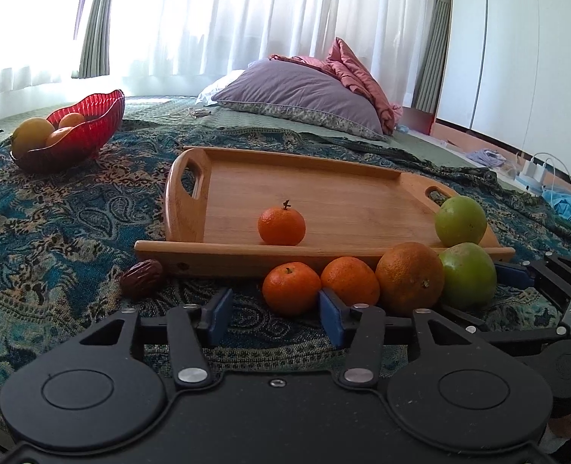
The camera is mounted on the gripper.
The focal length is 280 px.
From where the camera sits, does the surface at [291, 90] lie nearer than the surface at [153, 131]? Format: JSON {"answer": false}
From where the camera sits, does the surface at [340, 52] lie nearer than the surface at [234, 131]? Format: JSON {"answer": false}
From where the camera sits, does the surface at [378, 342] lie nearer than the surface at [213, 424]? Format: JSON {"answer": false}
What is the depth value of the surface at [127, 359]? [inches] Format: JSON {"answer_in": 2.4}
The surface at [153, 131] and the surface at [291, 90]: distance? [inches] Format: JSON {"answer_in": 24.3}
